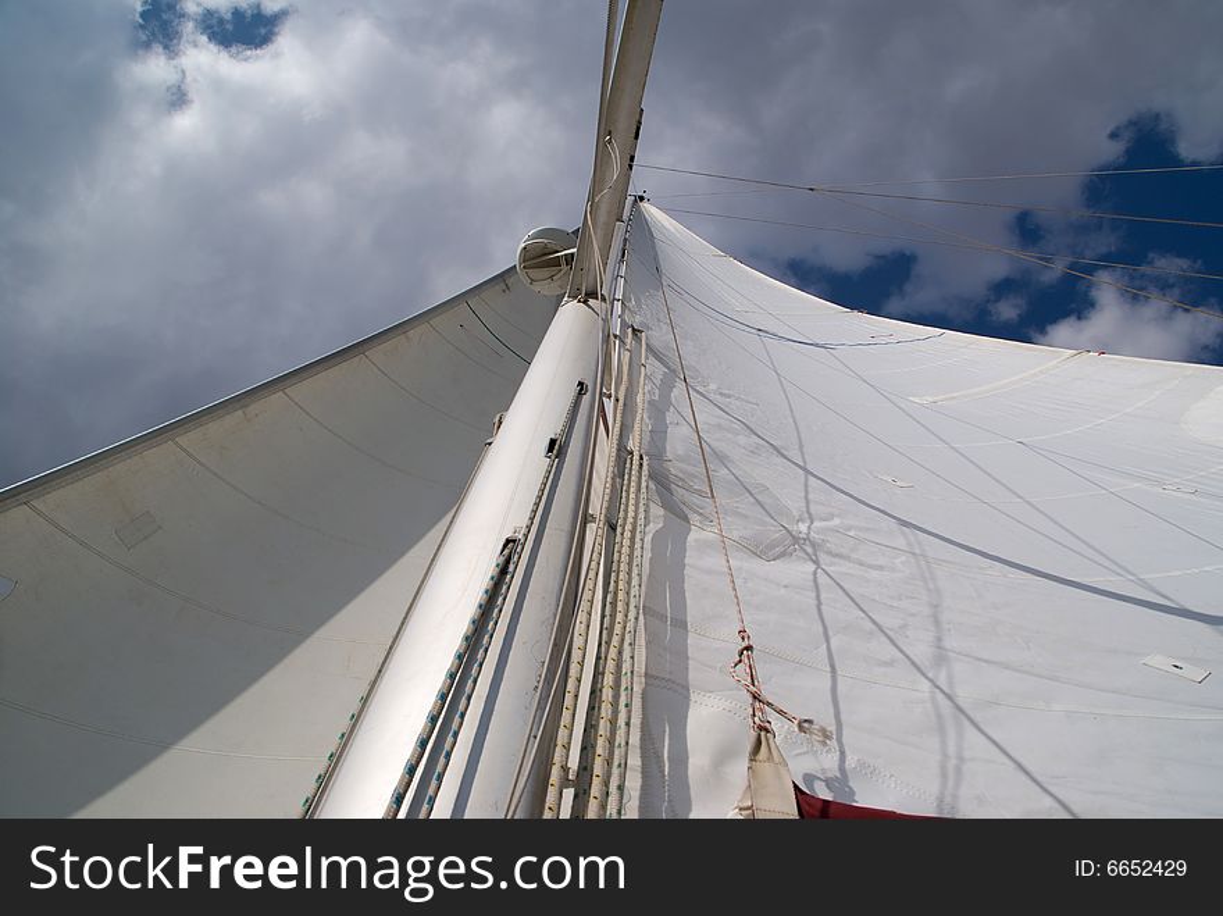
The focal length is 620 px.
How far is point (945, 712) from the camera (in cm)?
253.9
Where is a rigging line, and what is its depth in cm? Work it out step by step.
Location: (742, 633)
Endpoints: (655, 257), (772, 733)
Size in pixels = sqrt((772 - 655)^2 + (733 - 257)^2) = 490 px
Real size ≈ 180.0 cm
Depth = focal length * real size / size in pixels = 620 * 180.0 / 490 = 227.8 cm
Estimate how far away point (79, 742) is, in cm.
228.9
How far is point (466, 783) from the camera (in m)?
1.63
